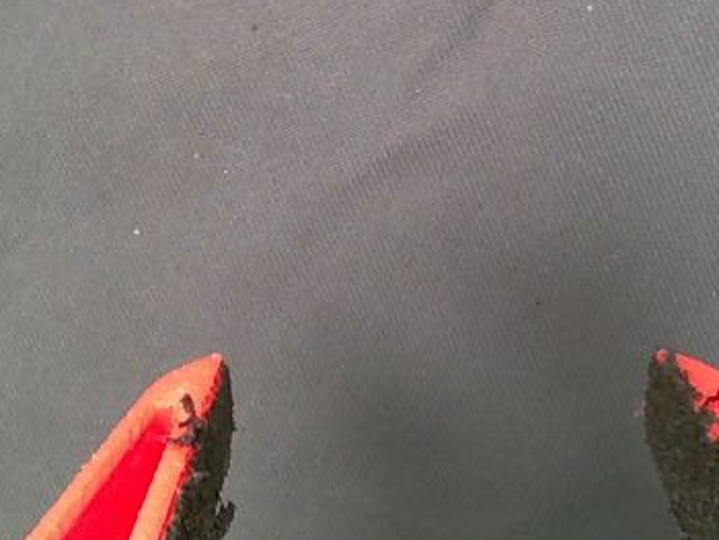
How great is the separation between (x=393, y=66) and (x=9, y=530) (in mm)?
132

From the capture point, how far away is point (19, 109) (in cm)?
16.2

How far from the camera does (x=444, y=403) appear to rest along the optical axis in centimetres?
16.9

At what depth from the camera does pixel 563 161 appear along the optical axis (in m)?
0.157

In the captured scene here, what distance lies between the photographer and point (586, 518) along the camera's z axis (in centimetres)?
17.1

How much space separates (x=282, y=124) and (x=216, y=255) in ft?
0.100

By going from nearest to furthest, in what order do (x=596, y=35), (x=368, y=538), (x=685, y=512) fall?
(x=685, y=512) < (x=596, y=35) < (x=368, y=538)

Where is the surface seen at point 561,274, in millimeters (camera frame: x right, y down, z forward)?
(41, 1, 161)

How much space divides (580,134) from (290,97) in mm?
58

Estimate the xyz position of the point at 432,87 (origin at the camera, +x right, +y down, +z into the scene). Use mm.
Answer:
(15, -36, 155)

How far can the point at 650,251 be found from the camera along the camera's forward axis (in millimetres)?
159

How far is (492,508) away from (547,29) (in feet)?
0.328

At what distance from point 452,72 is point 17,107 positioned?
9.0 centimetres

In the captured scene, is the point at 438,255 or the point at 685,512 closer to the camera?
the point at 685,512

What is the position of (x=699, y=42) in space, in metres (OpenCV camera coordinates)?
(0.066, -0.044, 0.150)

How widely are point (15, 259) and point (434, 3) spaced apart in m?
0.102

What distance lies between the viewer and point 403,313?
0.165m

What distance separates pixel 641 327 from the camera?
0.532 feet

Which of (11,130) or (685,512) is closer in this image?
(685,512)

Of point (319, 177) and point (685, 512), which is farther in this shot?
point (319, 177)

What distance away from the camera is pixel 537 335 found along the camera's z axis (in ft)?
0.539

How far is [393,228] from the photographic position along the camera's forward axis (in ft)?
0.531

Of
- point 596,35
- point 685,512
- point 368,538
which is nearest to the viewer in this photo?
point 685,512
